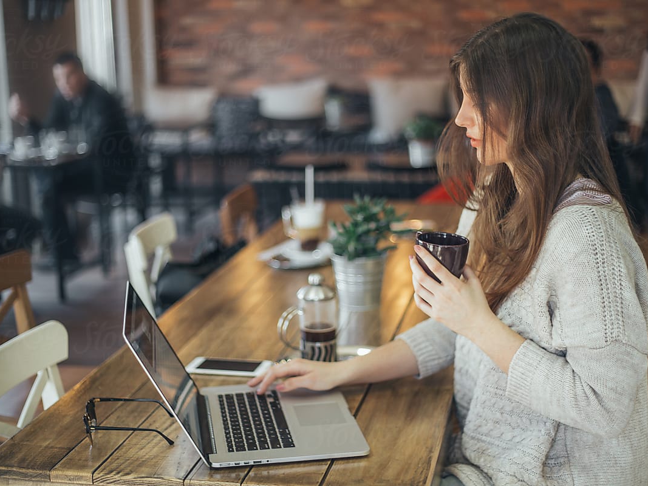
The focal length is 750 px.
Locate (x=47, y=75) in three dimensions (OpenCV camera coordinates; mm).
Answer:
(-2081, -1262, 5649)

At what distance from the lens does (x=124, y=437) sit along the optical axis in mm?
1204

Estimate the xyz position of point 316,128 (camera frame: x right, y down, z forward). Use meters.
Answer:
(-0.07, -1.05, 6.88)

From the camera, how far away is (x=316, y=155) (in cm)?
487

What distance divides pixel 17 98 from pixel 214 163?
2.11 metres

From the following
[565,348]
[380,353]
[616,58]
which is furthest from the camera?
[616,58]

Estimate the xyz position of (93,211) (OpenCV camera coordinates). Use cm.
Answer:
(-167, -23, 544)

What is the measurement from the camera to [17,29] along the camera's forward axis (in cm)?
522

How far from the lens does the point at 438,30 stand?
22.5 feet

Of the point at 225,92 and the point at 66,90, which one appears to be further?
the point at 225,92

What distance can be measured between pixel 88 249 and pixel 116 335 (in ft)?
6.04

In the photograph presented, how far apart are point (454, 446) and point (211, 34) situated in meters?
6.44

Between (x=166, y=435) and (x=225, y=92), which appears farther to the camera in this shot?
(x=225, y=92)

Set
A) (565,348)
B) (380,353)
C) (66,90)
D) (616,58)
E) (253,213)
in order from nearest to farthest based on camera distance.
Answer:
(565,348) < (380,353) < (253,213) < (66,90) < (616,58)

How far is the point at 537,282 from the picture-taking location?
116 cm

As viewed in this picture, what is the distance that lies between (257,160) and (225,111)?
28.0 inches

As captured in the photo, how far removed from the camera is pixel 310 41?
705cm

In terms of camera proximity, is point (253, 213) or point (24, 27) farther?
point (24, 27)

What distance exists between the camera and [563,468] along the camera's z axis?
1.23 m

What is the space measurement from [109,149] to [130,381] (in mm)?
3658

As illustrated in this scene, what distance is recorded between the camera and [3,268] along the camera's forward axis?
180cm

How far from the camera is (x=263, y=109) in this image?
697 cm

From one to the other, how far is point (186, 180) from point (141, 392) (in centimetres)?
573
